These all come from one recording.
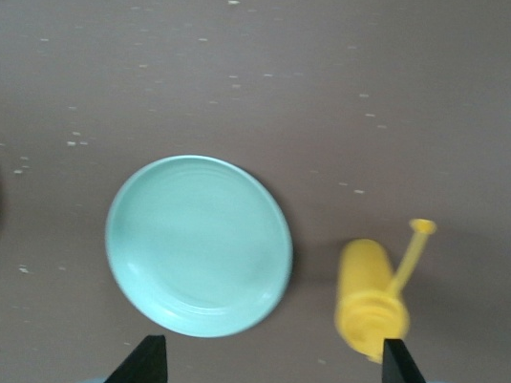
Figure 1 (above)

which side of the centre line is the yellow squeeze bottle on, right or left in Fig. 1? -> right
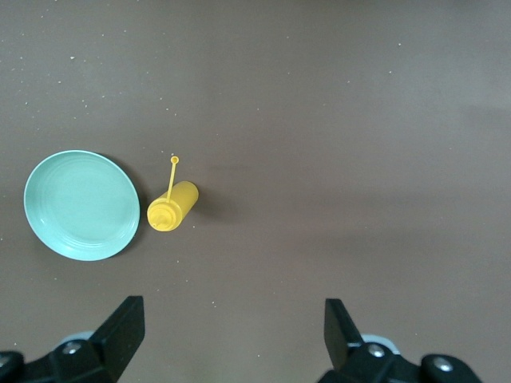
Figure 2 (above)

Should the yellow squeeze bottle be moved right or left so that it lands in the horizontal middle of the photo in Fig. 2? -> right
